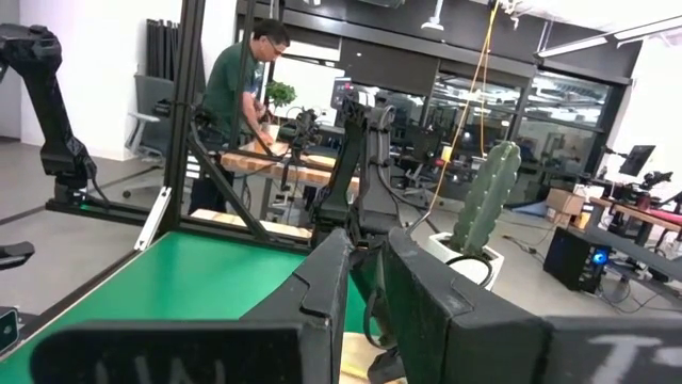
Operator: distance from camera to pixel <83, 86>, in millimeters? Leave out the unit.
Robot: 3319
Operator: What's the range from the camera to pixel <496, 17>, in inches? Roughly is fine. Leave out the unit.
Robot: 159
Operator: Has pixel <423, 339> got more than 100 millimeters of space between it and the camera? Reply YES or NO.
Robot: NO
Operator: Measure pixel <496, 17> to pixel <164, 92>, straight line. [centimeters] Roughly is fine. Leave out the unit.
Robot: 370
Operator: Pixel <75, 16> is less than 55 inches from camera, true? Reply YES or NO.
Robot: NO
